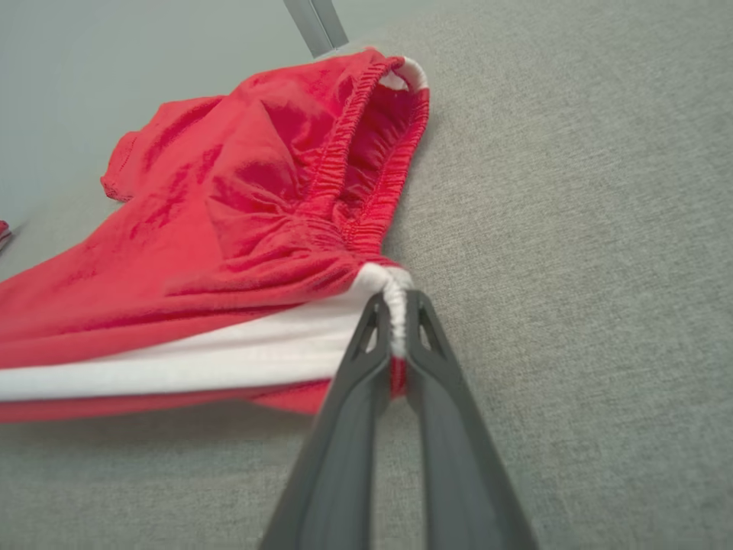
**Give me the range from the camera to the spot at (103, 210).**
13.7 in.

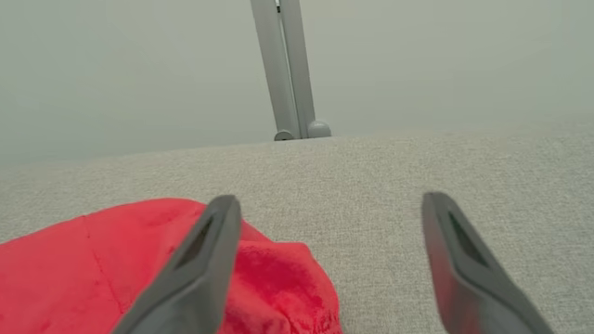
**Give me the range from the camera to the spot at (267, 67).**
29.3 in.

